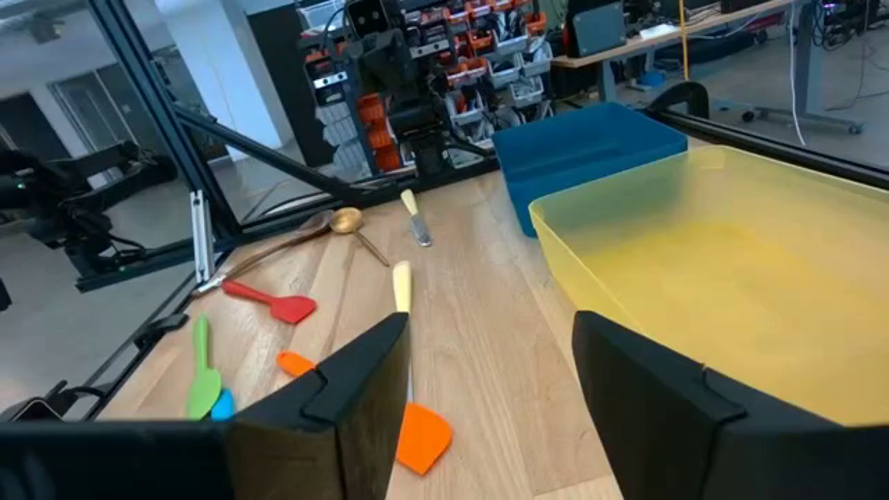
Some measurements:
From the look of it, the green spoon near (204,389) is 15.5 in from the camera.
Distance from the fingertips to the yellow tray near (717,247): 13.8 in.
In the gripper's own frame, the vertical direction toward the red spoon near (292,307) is down.
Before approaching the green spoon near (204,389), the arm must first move 8.9 in left and 7.7 in down.
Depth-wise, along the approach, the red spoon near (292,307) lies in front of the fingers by 13.6 in.
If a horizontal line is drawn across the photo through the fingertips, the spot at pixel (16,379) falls below it.
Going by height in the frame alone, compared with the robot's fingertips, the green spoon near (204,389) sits lower.
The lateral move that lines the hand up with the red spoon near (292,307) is 7.2 in left.
